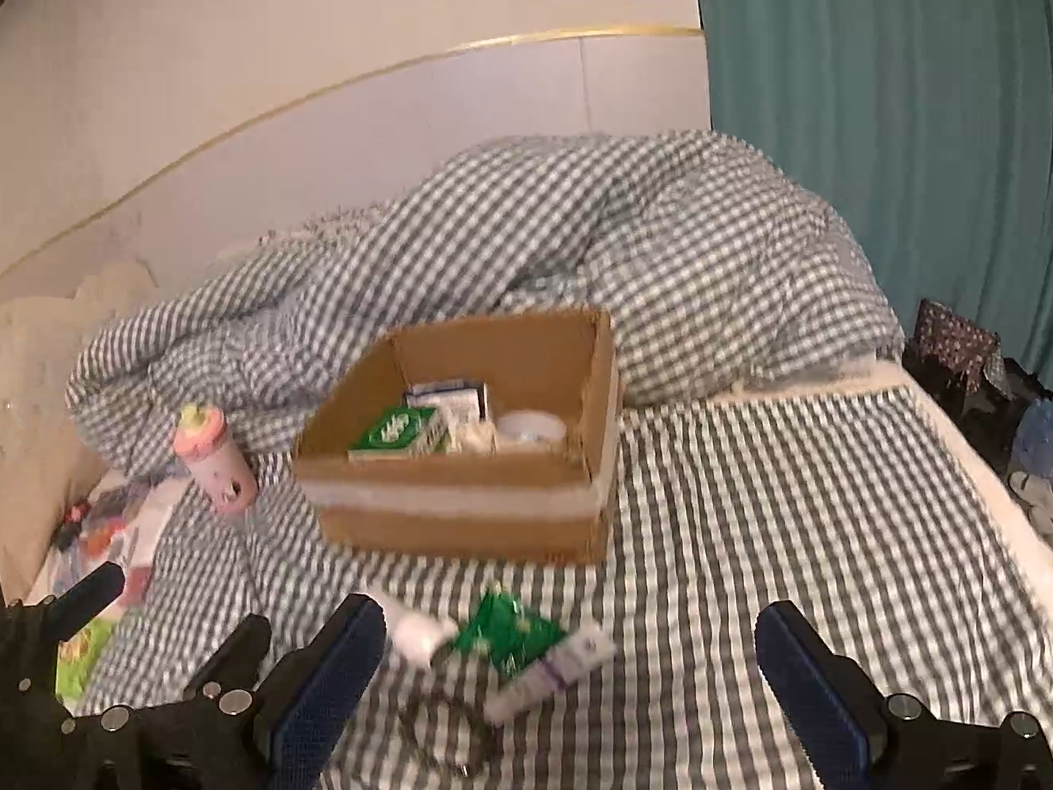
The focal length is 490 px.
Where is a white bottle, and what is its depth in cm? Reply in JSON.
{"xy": [418, 635], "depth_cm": 34.9}
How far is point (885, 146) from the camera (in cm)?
106.1
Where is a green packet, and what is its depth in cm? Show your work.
Location: (505, 635)
Endpoints: (468, 616), (539, 658)
Size in pixels = √((539 − 468)² + (658 − 616)²) = 82 px
True size ≈ 6.4 cm
Distance from the camera = focal length × true size / size in pixels = 490 × 6.4 / 82 = 38.2 cm
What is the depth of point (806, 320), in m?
0.508
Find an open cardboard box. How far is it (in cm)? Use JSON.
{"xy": [462, 528], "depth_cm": 38.8}
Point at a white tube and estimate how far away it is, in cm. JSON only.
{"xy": [553, 674], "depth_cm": 34.3}
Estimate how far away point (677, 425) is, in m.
0.515
